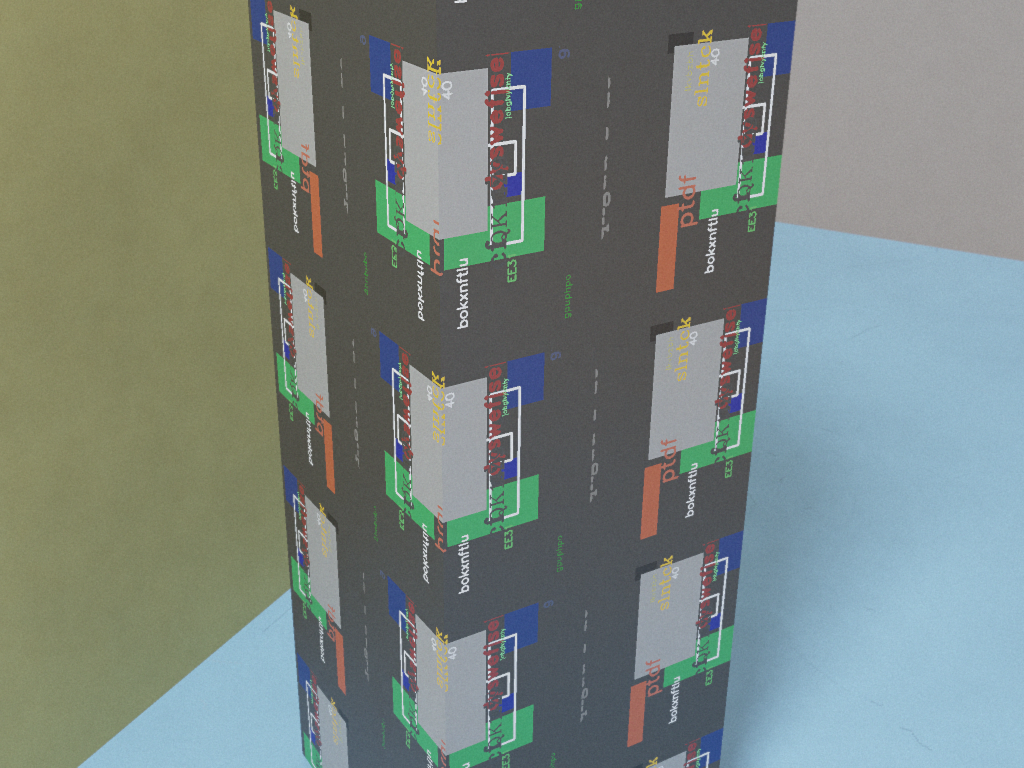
Distance from camera to pixel (244, 741): does it exceed 700 millimeters?
a. Yes b. No
b
Between pixel (442, 759) and pixel (308, 647), which is nearer the lens?
a. pixel (308, 647) b. pixel (442, 759)
b
Report the depth value at pixel (477, 423).
a. 344 millimeters b. 544 millimeters c. 137 millimeters d. 217 millimeters
d
Need to know how much deeper pixel (53, 166) is than pixel (557, 380).
a. 71 millimeters b. 49 millimeters
b
